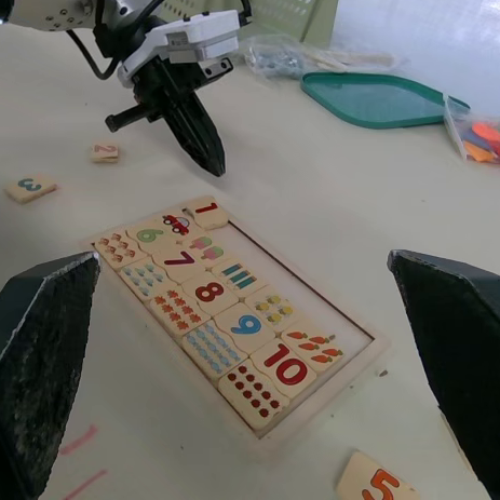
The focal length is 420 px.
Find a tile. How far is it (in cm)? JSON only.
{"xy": [245, 387], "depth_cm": 24.6}
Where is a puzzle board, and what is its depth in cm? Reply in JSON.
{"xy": [270, 351], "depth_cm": 26.8}
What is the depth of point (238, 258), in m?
0.33
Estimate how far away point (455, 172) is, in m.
0.50
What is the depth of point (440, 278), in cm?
8.2
